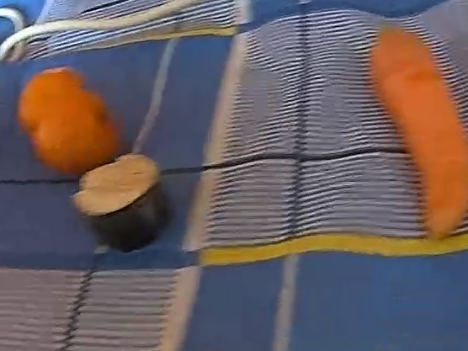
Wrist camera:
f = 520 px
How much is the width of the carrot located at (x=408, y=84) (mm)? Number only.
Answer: 24
